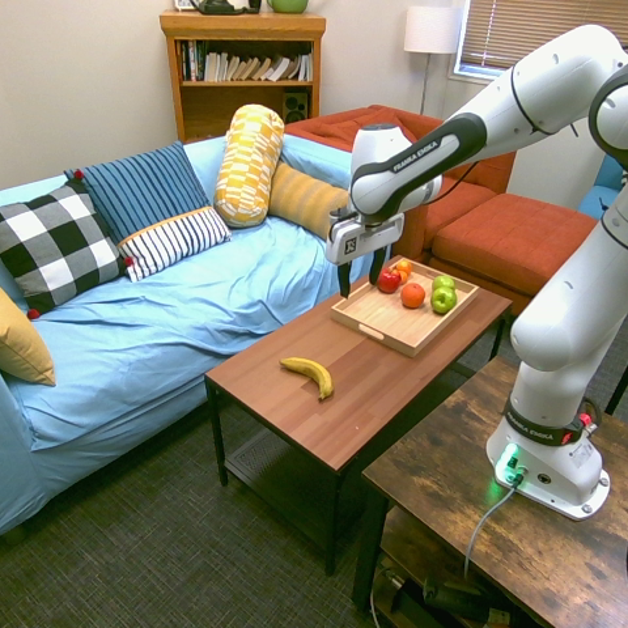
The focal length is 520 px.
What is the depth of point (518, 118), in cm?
71.3
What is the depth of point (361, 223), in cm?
102.4
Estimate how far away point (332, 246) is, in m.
1.012
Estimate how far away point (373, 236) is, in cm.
106.7
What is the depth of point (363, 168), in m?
0.869
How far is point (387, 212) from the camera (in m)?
0.865
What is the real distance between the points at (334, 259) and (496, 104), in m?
0.410
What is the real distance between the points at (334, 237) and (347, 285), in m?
0.131
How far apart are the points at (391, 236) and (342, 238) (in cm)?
15.9
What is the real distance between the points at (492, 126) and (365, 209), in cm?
23.6
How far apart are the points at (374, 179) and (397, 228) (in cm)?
27.8
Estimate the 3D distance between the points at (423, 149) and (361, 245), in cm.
29.9
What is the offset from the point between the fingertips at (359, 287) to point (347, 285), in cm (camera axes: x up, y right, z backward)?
0.0, -3.0, 5.3
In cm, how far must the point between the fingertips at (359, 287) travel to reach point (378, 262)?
6.9
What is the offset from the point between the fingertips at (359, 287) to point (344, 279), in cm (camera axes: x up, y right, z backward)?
1.3, -3.6, 5.9
